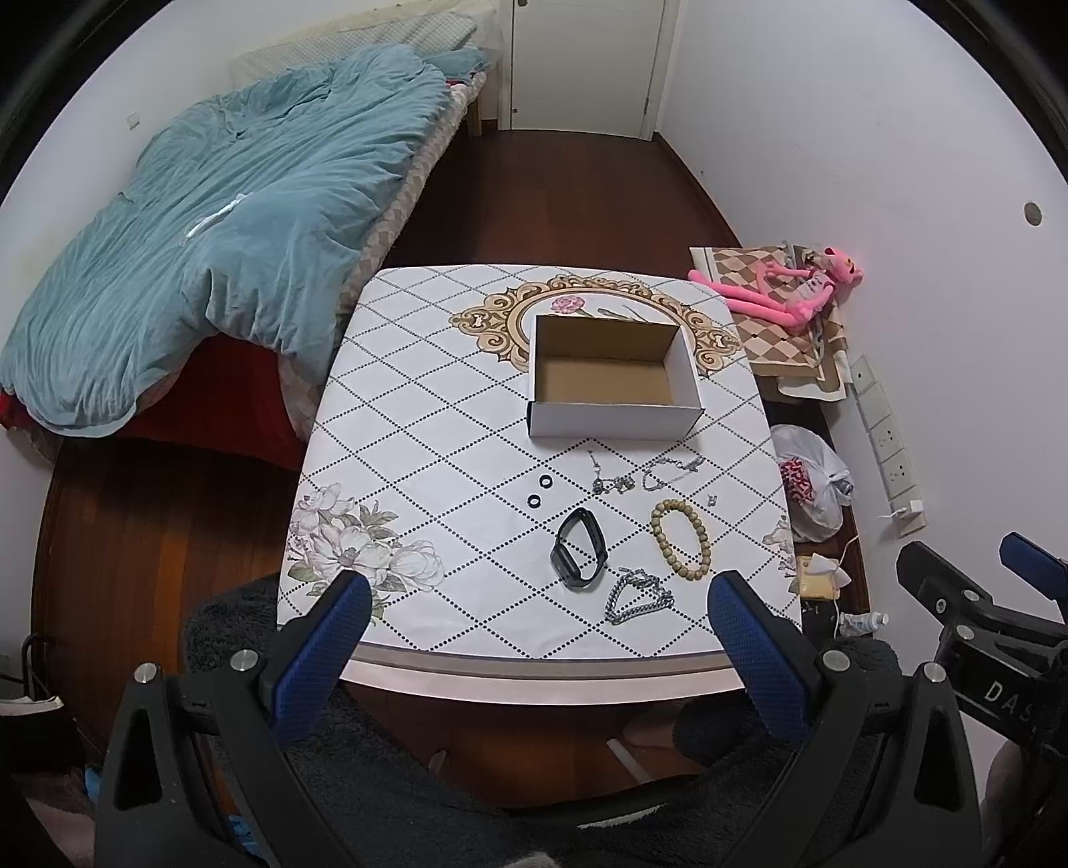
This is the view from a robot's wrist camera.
Operator: how wide would u say the box is
Robot: about 19.6 centimeters
Operator: Of the blue duvet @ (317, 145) and the pink plush toy, which is a longer way from the camera?
Robot: the pink plush toy
